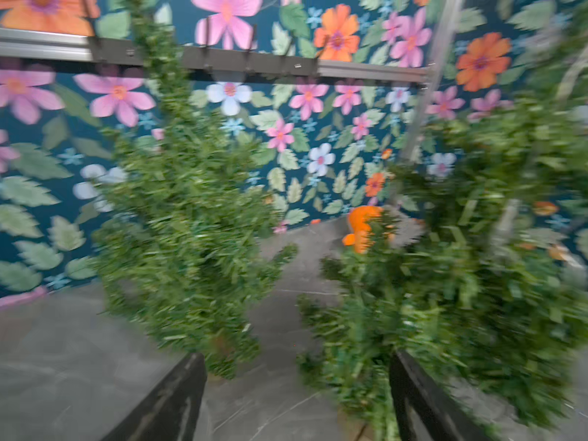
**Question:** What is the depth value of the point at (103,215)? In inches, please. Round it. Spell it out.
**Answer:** twenty inches

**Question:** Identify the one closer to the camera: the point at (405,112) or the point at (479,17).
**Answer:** the point at (479,17)

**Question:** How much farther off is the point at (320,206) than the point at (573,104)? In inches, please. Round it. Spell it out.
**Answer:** twenty-five inches

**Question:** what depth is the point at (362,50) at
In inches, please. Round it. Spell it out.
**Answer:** twenty-three inches

